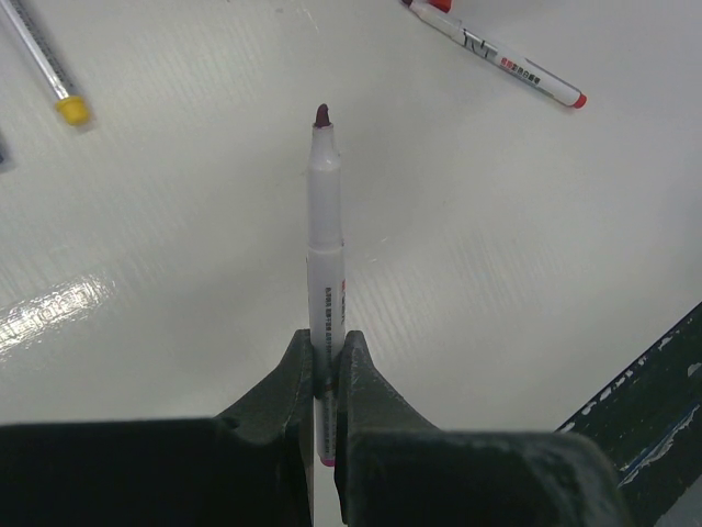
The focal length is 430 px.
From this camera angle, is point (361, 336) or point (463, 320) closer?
point (361, 336)

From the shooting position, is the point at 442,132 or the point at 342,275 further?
the point at 442,132

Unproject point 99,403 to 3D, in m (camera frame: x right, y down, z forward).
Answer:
(-0.107, 0.056, 0.175)

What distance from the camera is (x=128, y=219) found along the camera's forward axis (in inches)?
6.97

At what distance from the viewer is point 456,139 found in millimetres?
239

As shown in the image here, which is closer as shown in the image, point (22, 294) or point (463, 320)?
point (22, 294)

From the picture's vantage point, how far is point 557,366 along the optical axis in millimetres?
276

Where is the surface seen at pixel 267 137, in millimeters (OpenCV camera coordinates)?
(-42, -60, 198)

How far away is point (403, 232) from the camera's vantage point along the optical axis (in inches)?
8.95

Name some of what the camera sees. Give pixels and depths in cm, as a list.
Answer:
- yellow-ended pen (47,65): 15.9 cm
- purple pen (326,253): 10.5 cm

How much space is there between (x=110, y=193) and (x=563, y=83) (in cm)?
25.7

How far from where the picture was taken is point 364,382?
0.322ft

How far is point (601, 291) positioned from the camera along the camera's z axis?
0.289 metres

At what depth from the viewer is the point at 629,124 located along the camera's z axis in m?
0.294

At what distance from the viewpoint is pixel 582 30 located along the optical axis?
0.273 meters

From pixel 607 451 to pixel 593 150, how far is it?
206 mm

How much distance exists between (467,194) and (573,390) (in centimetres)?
15.2

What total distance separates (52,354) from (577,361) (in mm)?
294
